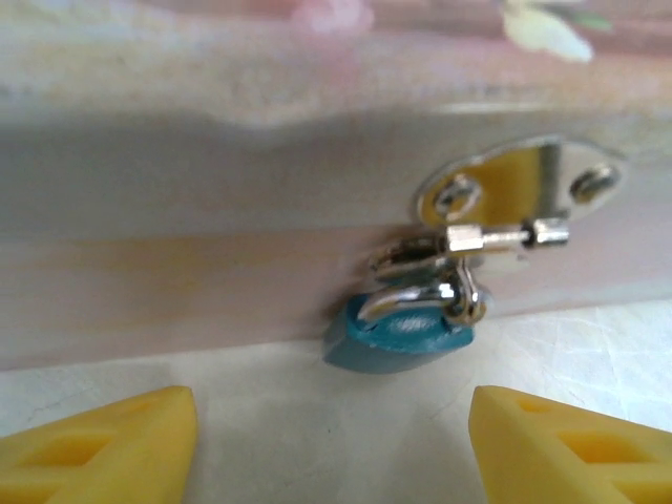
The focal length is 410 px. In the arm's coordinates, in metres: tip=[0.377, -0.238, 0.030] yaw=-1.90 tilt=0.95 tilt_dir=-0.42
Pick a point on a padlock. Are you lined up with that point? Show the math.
Padlock: at (404, 331)
Where the gripper would land if lowered vertically: (327, 415)
Offset right in the image ≈ 0.010 m
Offset up in the image ≈ 0.011 m
Image right, in the arm's axes = (cos(yaw), sin(yaw)) = (cos(-1.90), sin(-1.90)) = (-0.323, -0.946)
Image up, in the arm's axes = (-sin(yaw), cos(yaw)) = (0.946, -0.323)
Move = offset right × image right + offset up × image up = 0.010 × (-0.323, -0.946) + 0.011 × (0.946, -0.323) = (0.007, -0.013) m
Goal = tip + move = (0.377, -0.238) + (0.007, -0.013) = (0.384, -0.251) m
Length of the move = √(0.007² + (-0.013)²) = 0.015 m
Lined up (within 0.02 m)? 0.015 < 0.02, so yes
